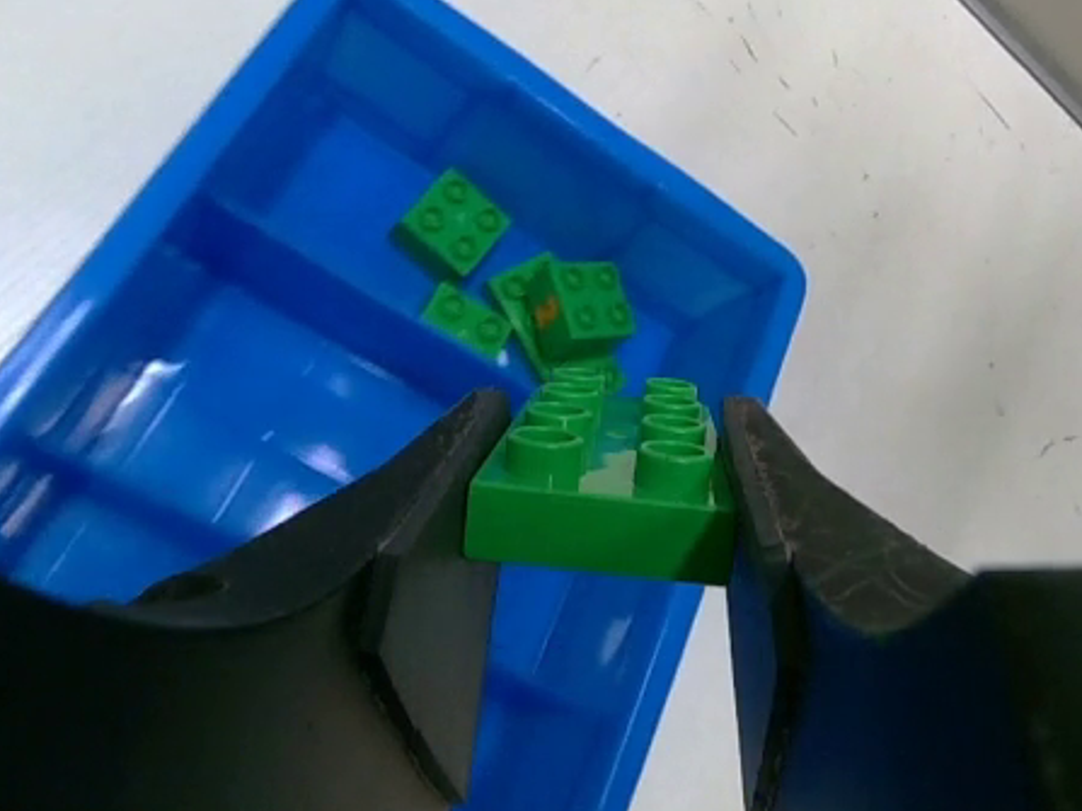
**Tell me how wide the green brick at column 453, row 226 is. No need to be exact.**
approximately 3 cm

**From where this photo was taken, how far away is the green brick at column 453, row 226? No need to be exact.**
approximately 36 cm

